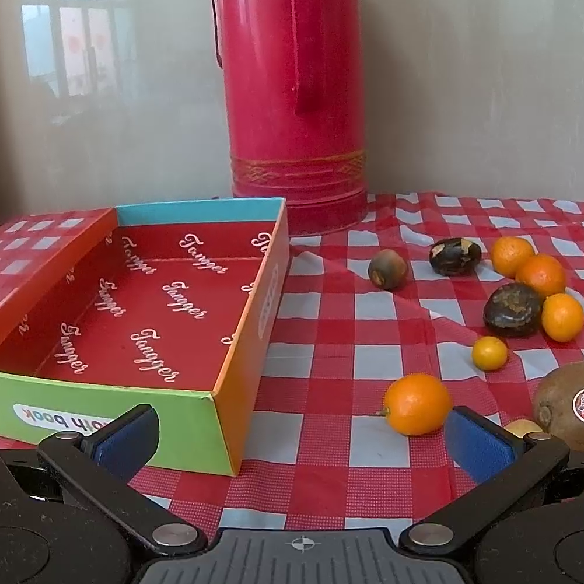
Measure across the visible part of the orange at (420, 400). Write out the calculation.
Actual span ≈ 3.3 cm
Endpoints: (393, 428), (440, 381)
Apparent span = √((440 − 393)² + (428 − 381)²) = 66 px
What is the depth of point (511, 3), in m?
0.398
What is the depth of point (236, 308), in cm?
32.0
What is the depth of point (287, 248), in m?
0.357
